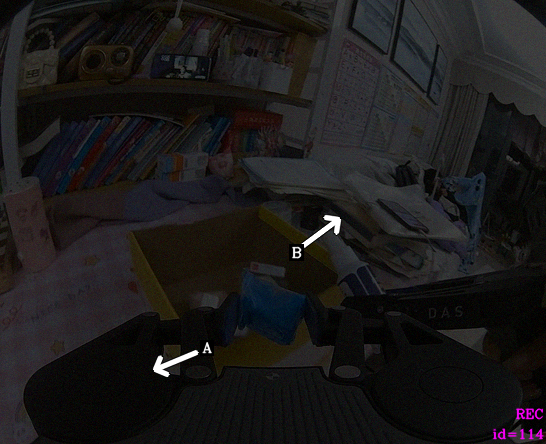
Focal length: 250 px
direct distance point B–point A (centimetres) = 64.8
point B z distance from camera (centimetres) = 66.7
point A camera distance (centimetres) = 5.8
